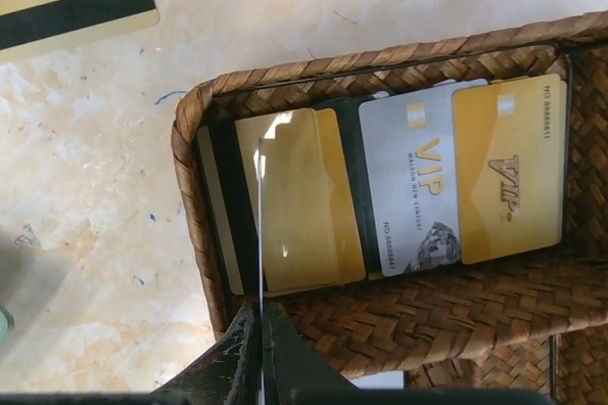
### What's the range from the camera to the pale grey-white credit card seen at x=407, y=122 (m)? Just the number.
0.203

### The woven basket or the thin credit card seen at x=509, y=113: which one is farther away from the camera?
thin credit card

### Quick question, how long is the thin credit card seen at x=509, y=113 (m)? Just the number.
0.085

